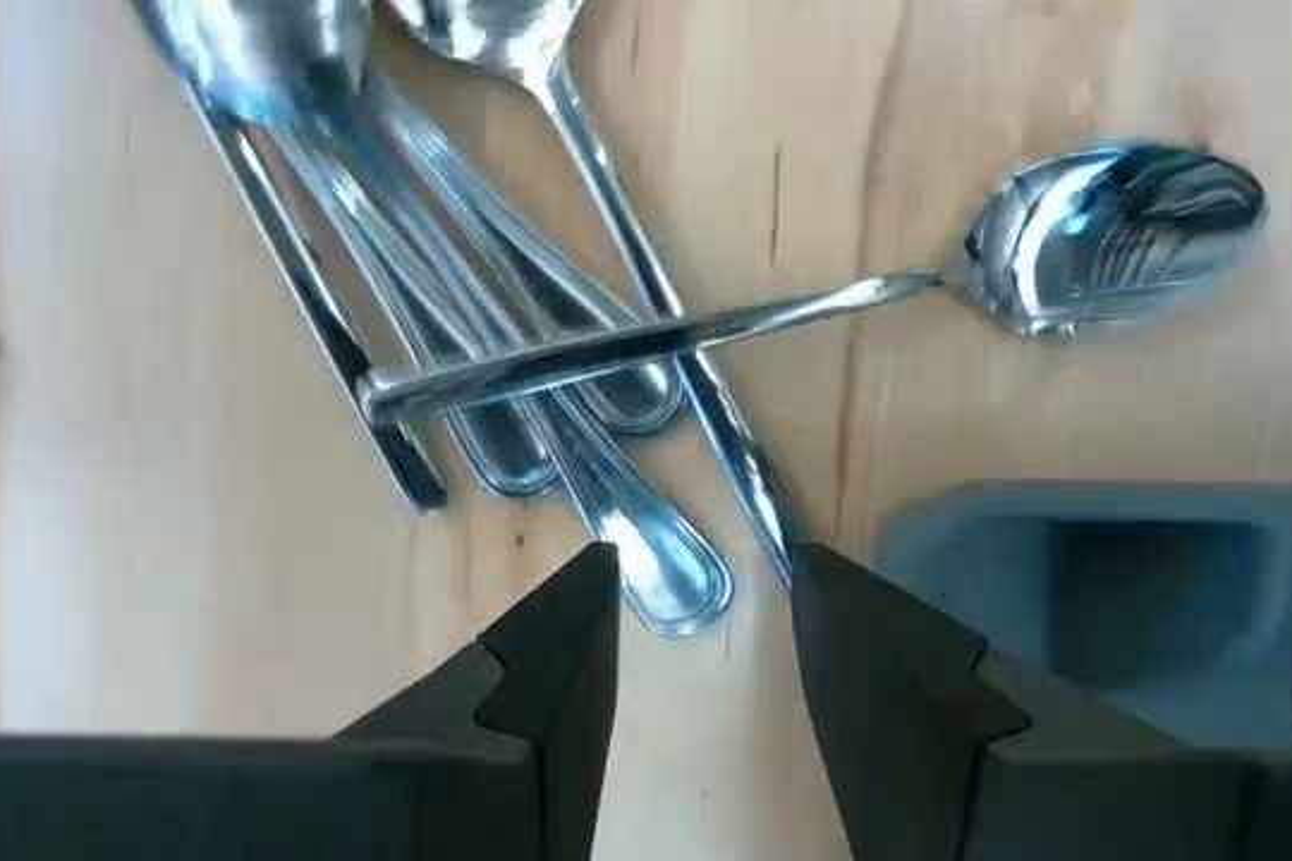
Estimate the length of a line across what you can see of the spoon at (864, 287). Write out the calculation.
Actual size ~ 17.7 cm
Edges: (359, 394), (1263, 204)
Apparent size = sqrt((1263 - 359)**2 + (394 - 204)**2) = 924 px
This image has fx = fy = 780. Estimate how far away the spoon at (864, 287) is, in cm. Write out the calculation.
Distance from the camera = focal length * actual size / apparent size = 780 * 17.7 / 924 = 14.9 cm
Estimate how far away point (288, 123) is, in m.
0.14
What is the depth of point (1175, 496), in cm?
16.5
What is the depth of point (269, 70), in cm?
13.3
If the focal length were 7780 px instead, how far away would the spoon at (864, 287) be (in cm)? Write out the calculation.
Distance from the camera = focal length * actual size / apparent size = 7780 * 17.7 / 924 = 149.0 cm
